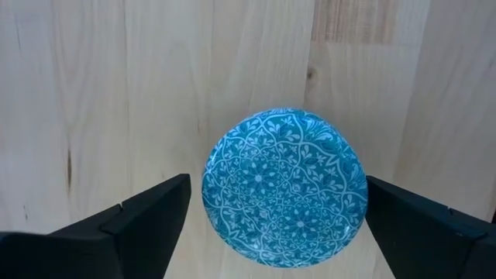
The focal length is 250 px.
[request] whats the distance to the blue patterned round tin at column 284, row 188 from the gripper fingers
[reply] 1.5 centimeters.
